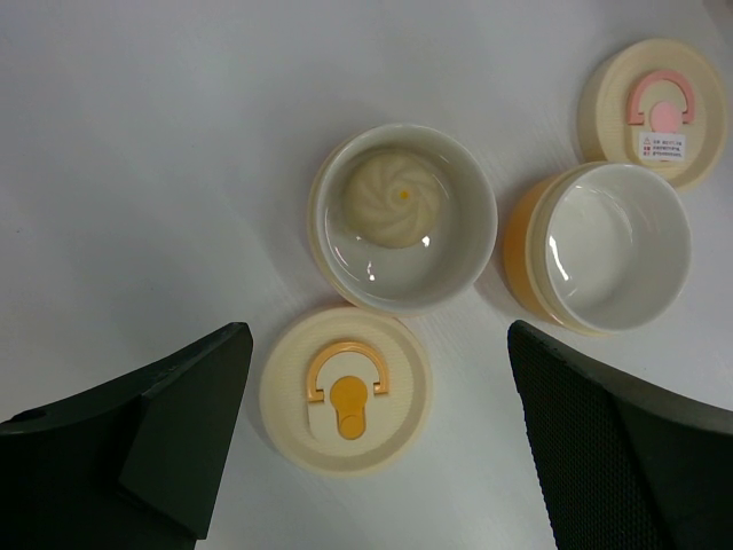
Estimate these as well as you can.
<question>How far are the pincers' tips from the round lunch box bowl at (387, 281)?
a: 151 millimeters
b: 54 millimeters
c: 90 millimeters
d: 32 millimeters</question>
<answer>a: 151 millimeters</answer>
